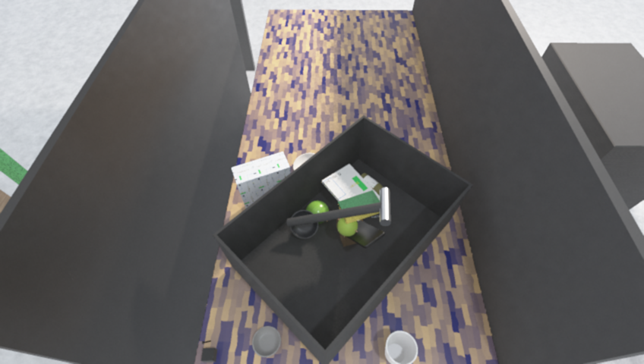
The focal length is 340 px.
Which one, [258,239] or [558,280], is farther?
[258,239]

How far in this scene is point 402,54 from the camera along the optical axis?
5.435 ft

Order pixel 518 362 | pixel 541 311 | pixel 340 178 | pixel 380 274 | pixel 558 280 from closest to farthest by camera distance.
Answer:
pixel 558 280 < pixel 541 311 < pixel 518 362 < pixel 380 274 < pixel 340 178

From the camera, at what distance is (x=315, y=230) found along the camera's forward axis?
3.466 feet

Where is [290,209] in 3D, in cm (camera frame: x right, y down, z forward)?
(-10.3, 9.0, 110.2)

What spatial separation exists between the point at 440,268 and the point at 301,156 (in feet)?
2.007

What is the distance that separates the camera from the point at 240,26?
2.575 metres

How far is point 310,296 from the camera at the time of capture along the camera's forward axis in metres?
0.990

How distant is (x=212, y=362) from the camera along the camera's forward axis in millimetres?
893

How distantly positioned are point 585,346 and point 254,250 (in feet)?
2.737

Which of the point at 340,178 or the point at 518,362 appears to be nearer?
the point at 518,362

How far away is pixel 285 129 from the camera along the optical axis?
1.377 metres

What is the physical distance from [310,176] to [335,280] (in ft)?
1.079

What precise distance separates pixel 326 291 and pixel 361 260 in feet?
0.478

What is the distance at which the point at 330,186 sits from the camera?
3.578 ft

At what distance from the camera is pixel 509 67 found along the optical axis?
0.863 m

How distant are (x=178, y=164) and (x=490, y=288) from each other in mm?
1120

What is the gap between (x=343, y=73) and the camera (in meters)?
1.576

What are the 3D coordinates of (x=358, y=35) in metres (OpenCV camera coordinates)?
(0.191, -0.763, 1.755)

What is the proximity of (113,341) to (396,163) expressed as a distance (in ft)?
3.161

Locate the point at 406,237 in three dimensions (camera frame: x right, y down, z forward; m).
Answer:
(0.274, 0.181, 1.095)

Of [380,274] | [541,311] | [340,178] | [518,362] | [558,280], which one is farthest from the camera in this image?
[340,178]
